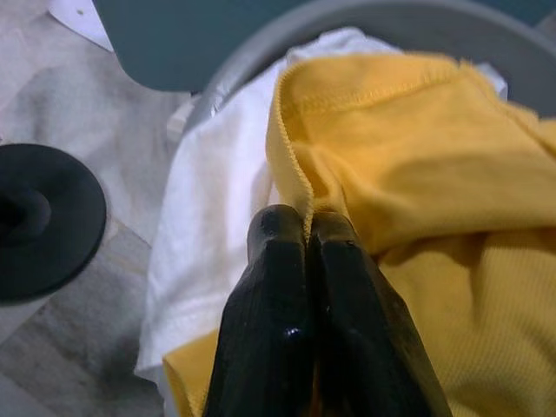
Estimate how far from the lens pixel column 102, row 354 is. Use centimeters. A rough figure will do. Tell me briefly.
Somewhere near 64 cm.
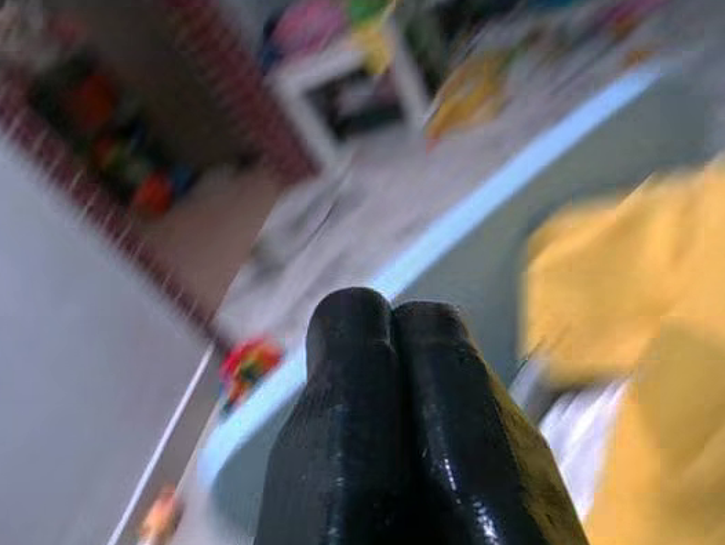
Estimate how far from the lens pixel column 414, row 457 is. Use centimeters. A rough figure will do. Tell me briefly.
Somewhere near 6 cm.
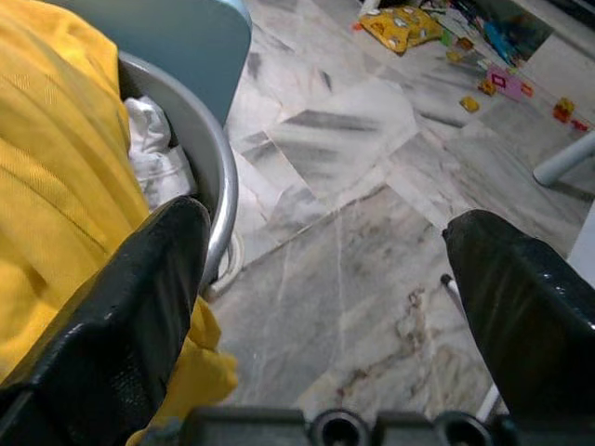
Estimate how far from the lens pixel column 92, row 243 is. Use centimeters. A rough figure will do. Tell me briefly.
Somewhere near 21 cm.
